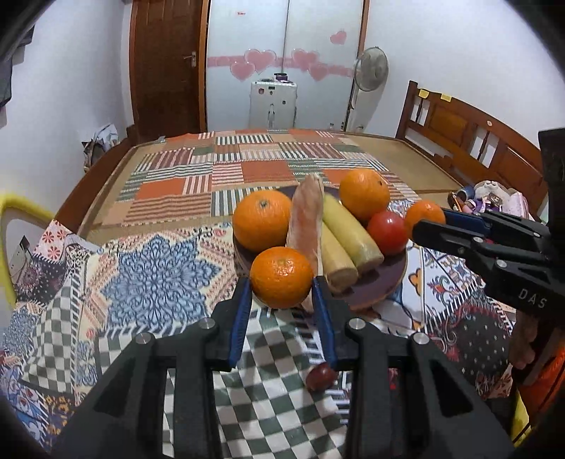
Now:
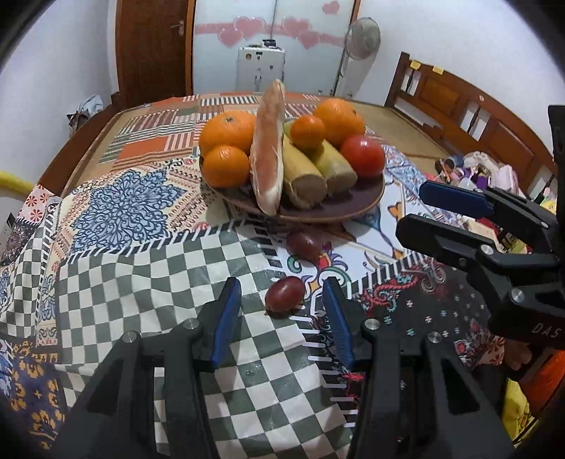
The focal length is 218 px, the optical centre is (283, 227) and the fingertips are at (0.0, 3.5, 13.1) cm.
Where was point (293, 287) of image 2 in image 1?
[330, 371]
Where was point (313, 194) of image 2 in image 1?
[345, 282]
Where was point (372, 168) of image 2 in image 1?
[397, 245]
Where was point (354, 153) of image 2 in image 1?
[380, 232]
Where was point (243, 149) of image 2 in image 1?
[281, 242]
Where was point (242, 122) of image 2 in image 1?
[276, 207]
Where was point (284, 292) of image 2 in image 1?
[323, 375]
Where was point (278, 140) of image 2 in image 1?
[317, 240]
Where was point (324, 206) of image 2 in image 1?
[354, 289]
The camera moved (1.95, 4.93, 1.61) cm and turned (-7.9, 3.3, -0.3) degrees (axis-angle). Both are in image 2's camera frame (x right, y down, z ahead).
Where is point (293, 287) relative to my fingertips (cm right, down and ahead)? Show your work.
Match in image 1: (330, 371)
Lens distortion: too large to triangulate
Estimated depth ~ 12.9 cm
Right of the camera = (x - centre x) * depth / focal length = (293 - 283) * 12.9 / 218 = 0.6 cm
Down from the camera = (y - centre y) * depth / focal length = (287 - 227) * 12.9 / 218 = 3.6 cm
From the fingertips = (right, down, depth) - fingertips = (0.6, 3.6, 12.9) - (0.0, 3.5, 13.1) = (0.6, 0.1, -0.2) cm
Would the fingertips close on that exact spot? yes
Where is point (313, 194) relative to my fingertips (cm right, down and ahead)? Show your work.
Match in image 1: (345, 282)
Lens distortion: small
Without the rotation = (345, 282) rotated by (7.9, -3.3, 0.3) degrees = (330, 251)
Disparity in y = 251 - 194 = 57 px
Pixels from centre = 251 - 227 = 24 px
Depth = (focal length * move down - pixels from centre * move ahead) / disparity = (218 * 4.93 - 24 * 1.61) / 57 = (1074.74 - 38.64) / 57 = 1036.1 / 57 = 18.2 cm
Right of the camera = (x - centre x) * depth / focal length = (313 - 283) * 18.2 / 218 = 2.5 cm
Down from the camera = (y - centre y) * depth / focal length = (194 - 227) * 18.2 / 218 = -2.8 cm
From the fingertips = (right, down, depth) - fingertips = (2.5, -2.8, 18.2) - (0.0, 3.5, 13.1) = (2.5, -6.3, 5.1) cm
Would the fingertips close on that exact spot? no
